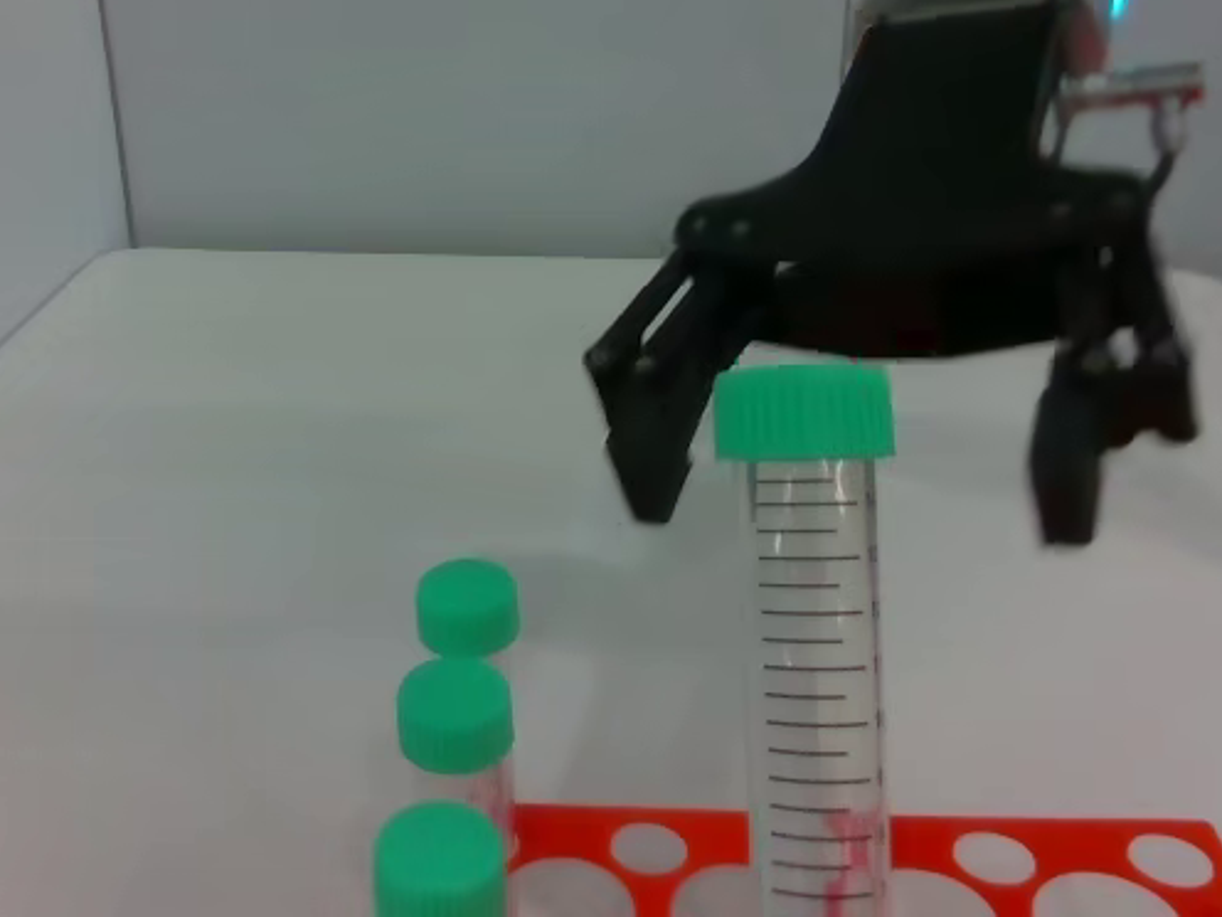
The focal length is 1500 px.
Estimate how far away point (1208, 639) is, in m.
0.481
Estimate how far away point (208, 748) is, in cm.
44.3
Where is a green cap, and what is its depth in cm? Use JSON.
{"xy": [454, 701], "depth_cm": 27.0}
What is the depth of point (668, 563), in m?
0.529
